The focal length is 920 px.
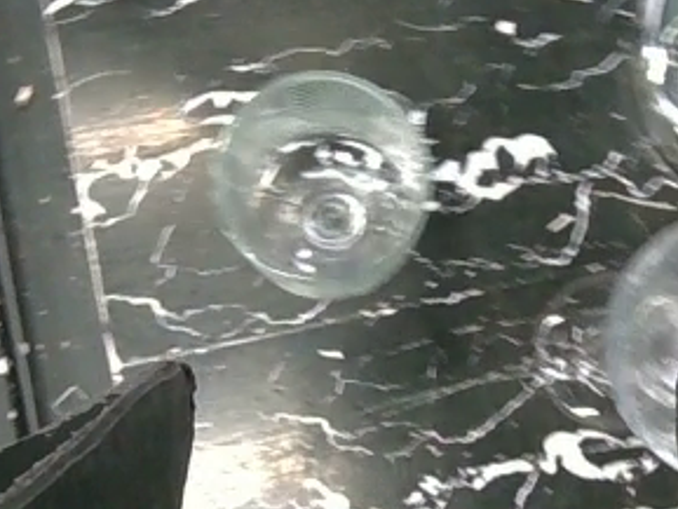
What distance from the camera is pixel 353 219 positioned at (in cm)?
40.0

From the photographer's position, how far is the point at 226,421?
1.291ft

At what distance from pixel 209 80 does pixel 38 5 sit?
84mm

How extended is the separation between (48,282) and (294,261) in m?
0.11

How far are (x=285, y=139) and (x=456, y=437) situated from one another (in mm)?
145

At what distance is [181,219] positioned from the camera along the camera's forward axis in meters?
0.41

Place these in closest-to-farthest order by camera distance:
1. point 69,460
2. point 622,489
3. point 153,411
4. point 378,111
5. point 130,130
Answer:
point 69,460 → point 153,411 → point 378,111 → point 622,489 → point 130,130

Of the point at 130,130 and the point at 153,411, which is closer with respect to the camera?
the point at 153,411

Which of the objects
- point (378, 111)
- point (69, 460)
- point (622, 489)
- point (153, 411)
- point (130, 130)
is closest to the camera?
point (69, 460)

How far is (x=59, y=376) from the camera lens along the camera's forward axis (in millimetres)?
404

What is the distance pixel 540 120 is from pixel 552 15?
0.05 meters

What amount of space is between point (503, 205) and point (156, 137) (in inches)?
6.04

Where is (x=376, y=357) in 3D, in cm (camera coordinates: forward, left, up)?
(39.3, -1.7, -4.4)

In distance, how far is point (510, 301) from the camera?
0.39 meters

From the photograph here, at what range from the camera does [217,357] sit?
397 millimetres

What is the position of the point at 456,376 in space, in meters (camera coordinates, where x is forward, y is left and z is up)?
(0.390, -0.051, -0.052)

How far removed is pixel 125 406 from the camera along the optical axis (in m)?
0.12

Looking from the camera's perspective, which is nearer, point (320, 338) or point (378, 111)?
point (378, 111)

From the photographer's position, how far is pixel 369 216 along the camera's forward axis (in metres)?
0.40

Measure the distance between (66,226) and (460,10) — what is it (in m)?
0.20

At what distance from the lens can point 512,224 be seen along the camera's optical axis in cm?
39.7

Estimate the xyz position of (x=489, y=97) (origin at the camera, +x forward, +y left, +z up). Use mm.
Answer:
(404, -67, 70)

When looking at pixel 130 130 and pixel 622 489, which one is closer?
pixel 622 489
